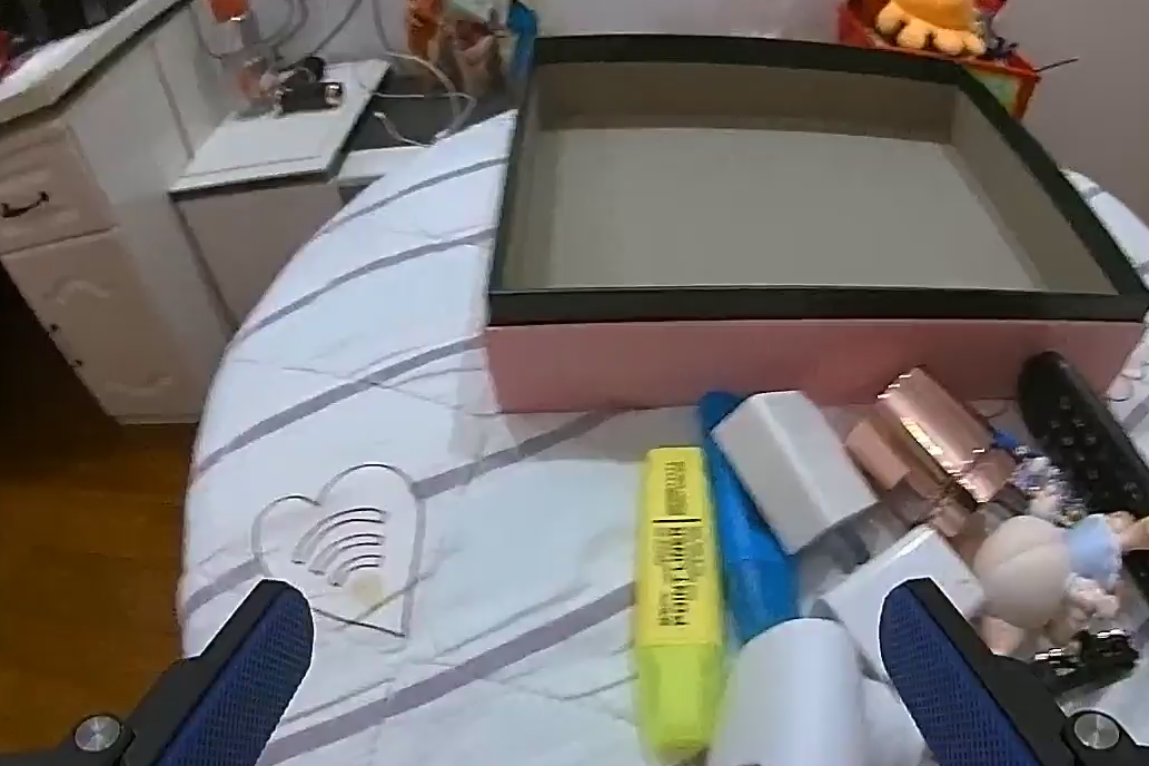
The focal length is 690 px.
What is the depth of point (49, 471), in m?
1.103
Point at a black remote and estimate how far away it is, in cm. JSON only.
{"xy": [1066, 415], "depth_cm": 22.3}
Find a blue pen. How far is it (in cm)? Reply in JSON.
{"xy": [758, 571], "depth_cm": 20.5}
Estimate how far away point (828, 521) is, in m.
0.199
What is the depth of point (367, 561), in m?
0.220
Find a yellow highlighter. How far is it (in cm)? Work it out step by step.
Location: (676, 631)
Edges: (635, 605), (720, 605)
Size in pixels = 720 - 635 = 85 px
Actual size ≈ 2.6 cm
Depth = focal length · actual size / size in pixels = 690 · 2.6 / 85 = 21.1 cm
